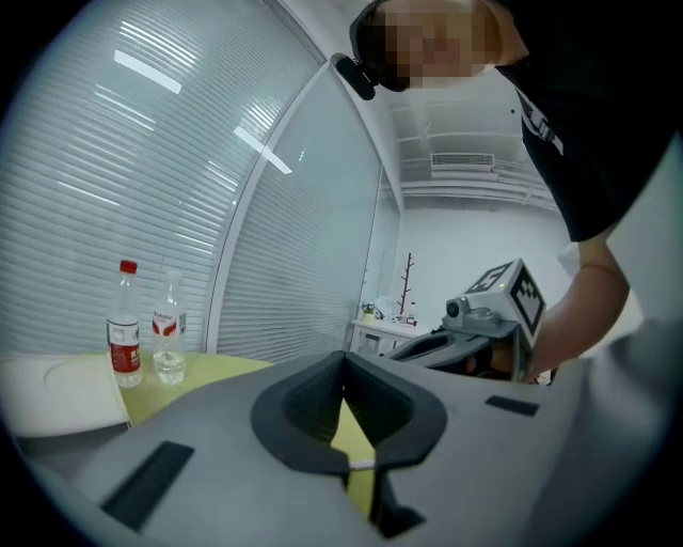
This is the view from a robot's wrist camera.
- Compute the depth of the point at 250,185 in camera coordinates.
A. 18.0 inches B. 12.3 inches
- A.
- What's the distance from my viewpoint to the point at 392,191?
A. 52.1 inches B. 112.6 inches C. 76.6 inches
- C.
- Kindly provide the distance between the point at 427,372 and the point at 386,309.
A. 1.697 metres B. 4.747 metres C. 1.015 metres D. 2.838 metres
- A.
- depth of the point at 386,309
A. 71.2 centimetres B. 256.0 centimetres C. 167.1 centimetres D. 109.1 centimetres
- C.
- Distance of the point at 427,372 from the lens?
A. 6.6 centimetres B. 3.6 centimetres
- A.
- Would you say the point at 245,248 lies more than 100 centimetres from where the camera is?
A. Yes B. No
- B.
